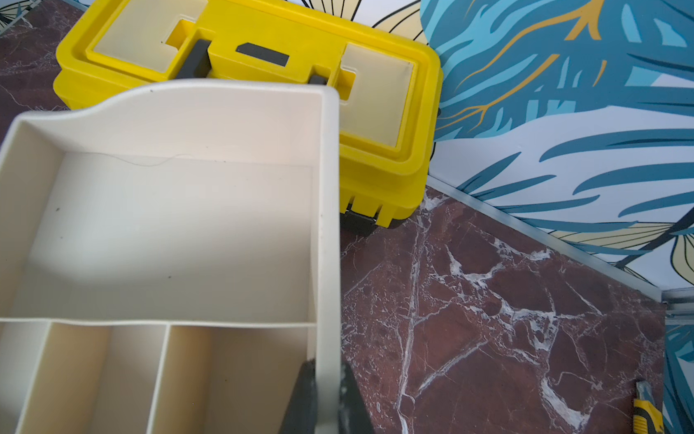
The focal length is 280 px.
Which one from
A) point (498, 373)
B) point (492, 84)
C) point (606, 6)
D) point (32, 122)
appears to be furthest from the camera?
point (498, 373)

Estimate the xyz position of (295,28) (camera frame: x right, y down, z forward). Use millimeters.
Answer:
(-52, -174, 271)

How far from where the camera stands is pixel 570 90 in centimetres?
29.8

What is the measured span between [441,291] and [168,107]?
38.0 centimetres

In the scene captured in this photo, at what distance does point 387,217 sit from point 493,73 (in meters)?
0.19

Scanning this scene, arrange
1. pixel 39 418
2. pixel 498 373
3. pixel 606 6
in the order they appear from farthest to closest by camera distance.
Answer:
1. pixel 498 373
2. pixel 606 6
3. pixel 39 418

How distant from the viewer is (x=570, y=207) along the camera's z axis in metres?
0.42

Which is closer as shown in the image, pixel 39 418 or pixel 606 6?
pixel 39 418

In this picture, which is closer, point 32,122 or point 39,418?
point 39,418

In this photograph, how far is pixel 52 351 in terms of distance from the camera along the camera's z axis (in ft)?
0.33

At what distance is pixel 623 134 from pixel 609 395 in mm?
317

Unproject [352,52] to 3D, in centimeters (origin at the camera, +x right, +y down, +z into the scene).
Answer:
(0.4, -15.0, 27.4)

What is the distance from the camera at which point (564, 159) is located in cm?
36.3

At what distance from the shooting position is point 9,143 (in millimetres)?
122

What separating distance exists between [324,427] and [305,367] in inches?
0.62

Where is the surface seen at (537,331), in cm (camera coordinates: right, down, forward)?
(26.1, 14.8, 40.8)

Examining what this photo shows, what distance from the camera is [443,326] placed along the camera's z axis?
388 millimetres

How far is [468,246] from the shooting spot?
17.01 inches

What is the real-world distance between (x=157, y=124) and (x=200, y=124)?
0.02m

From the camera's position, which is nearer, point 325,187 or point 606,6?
point 325,187

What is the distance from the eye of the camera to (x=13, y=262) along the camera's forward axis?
0.12 meters

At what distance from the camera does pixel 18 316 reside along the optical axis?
4.73 inches

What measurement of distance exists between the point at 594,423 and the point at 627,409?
0.175 feet
